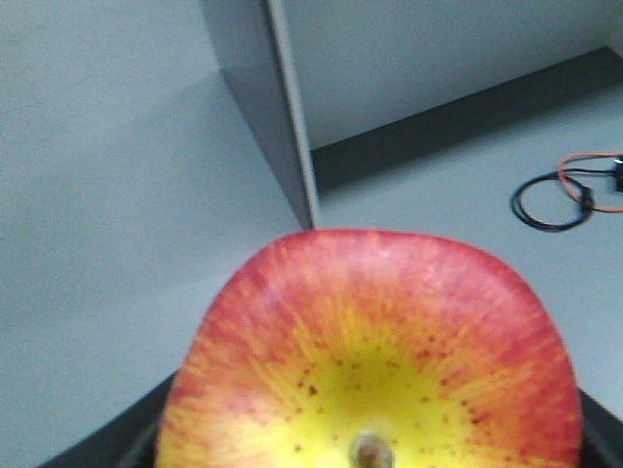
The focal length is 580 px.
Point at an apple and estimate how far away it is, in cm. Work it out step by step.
Pixel: (370, 397)
Edge pixels: (169, 395), (578, 395)
Size in pixels = 578 - 169 = 409 px
Physical size: about 6.1 cm
Depth = focal length * physical size / size in pixels = 580 * 6.1 / 409 = 8.7 cm
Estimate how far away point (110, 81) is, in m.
1.803
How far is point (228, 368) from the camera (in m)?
0.084
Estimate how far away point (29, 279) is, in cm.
138.9
